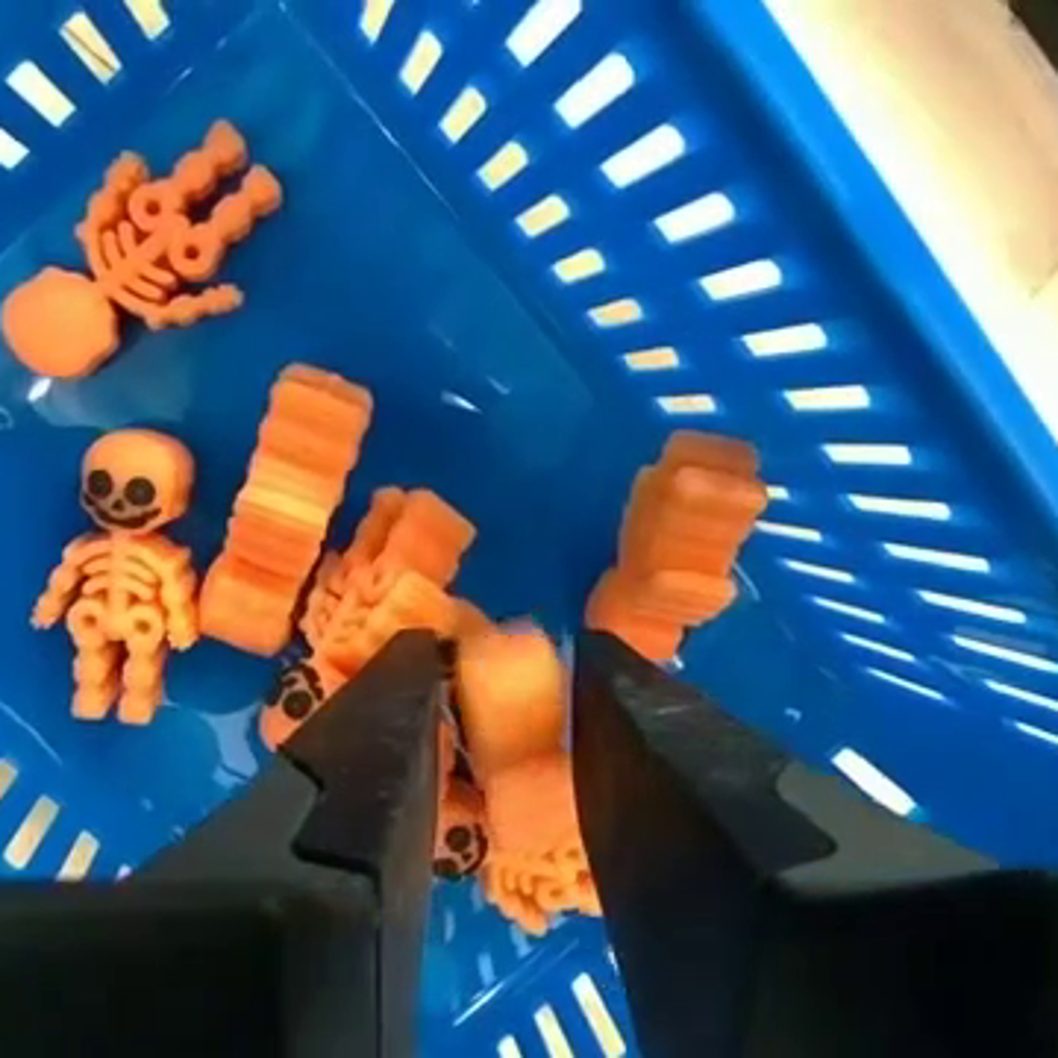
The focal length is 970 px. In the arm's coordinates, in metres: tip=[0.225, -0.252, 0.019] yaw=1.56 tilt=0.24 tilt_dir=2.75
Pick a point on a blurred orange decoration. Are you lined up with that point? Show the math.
Blurred orange decoration: pixel (518, 683)
Spot straight below the gripper: (522, 680)
Offset right in the image ≈ -0.001 m
Offset up in the image ≈ 0.000 m
Image right, in the arm's axes = (cos(yaw), sin(yaw)) = (cos(1.56), sin(1.56)) = (0.011, 1.000)
Image up, in the arm's axes = (-sin(yaw), cos(yaw)) = (-1.000, 0.011)
Move = offset right × image right + offset up × image up = -0.001 × (0.011, 1.000) + 0.000 × (-1.000, 0.011) = (0.000, -0.001) m
New position = tip + move = (0.225, -0.252) + (0.000, -0.001) = (0.225, -0.253) m
Distance to move = √(0.000² + (-0.001)²) = 0.001 m
Lined up (within 0.02 m)? 0.001 < 0.02, so yes
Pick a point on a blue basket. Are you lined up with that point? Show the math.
Blue basket: pixel (909, 354)
Spot straight below the gripper: (522, 680)
Offset right in the image ≈ 0.026 m
Offset up in the image ≈ 0.037 m
Image right, in the arm's axes = (cos(yaw), sin(yaw)) = (cos(1.56), sin(1.56)) = (0.011, 1.000)
Image up, in the arm's axes = (-sin(yaw), cos(yaw)) = (-1.000, 0.011)
Move = offset right × image right + offset up × image up = 0.026 × (0.011, 1.000) + 0.037 × (-1.000, 0.011) = (-0.037, 0.026) m
New position = tip + move = (0.225, -0.252) + (-0.037, 0.026) = (0.188, -0.226) m
Distance to move = √((-0.037)² + 0.026²) = 0.045 m
Lined up (within 0.02 m)? 0.045 ≥ 0.02, so no
